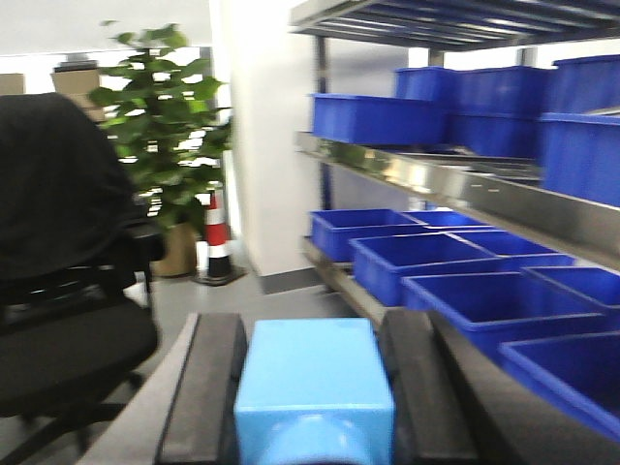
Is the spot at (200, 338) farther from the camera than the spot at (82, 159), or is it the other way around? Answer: The spot at (82, 159).
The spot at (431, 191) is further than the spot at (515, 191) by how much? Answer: Roughly 0.28 meters.
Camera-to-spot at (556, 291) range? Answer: Roughly 1.49 meters.
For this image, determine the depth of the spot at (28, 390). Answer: Roughly 1.19 meters.
